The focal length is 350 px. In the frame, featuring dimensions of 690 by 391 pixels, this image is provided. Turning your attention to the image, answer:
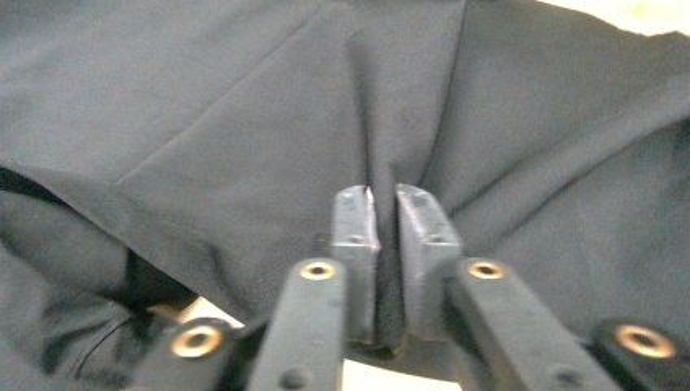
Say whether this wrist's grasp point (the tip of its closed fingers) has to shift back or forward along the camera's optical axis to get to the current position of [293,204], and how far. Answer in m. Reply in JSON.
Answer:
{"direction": "forward", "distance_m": 0.045}

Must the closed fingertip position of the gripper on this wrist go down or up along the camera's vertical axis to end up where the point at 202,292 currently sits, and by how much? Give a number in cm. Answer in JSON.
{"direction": "down", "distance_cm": 2.6}

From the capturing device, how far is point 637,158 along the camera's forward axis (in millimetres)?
164

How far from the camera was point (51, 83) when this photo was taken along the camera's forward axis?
197 millimetres

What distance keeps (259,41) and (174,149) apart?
88 millimetres

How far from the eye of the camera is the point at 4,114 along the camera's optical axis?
0.605 ft

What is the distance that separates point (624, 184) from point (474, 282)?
138mm

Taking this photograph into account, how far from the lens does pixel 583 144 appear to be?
0.166 meters

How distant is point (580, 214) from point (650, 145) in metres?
0.056

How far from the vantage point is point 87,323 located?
4.49 inches

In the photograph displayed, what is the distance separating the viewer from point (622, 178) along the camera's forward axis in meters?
0.161

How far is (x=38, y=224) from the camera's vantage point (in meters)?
0.146

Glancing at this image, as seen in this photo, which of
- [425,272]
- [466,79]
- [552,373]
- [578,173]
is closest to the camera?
[552,373]

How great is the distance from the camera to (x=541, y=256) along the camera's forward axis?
13.8cm

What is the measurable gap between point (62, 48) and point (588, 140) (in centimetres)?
29.7

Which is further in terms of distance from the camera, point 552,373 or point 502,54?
point 502,54

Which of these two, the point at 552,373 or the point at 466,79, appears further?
the point at 466,79

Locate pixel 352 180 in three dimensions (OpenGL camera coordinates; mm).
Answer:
(3, 7, -163)

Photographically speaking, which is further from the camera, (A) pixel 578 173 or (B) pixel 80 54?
(B) pixel 80 54

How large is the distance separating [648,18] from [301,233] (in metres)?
0.253

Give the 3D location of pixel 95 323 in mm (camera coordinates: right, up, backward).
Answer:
(-82, -42, -115)

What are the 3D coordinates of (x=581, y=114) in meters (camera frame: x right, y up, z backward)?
(0.121, 0.041, -0.179)

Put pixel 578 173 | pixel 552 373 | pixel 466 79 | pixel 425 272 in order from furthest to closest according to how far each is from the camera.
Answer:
pixel 466 79 → pixel 578 173 → pixel 425 272 → pixel 552 373

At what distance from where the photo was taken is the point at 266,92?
0.624ft

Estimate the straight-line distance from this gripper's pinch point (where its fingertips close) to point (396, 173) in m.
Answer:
0.052

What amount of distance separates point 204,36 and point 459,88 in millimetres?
158

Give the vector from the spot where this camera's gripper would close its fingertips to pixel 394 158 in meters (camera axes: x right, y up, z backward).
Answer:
(0.013, 0.024, -0.049)
